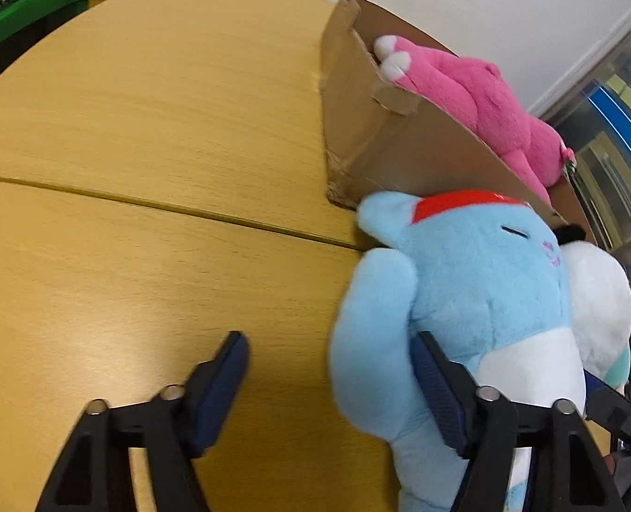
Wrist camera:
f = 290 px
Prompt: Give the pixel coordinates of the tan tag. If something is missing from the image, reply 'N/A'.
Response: N/A

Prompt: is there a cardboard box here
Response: Yes.

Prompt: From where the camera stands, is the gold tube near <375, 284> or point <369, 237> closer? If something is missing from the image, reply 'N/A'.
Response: N/A

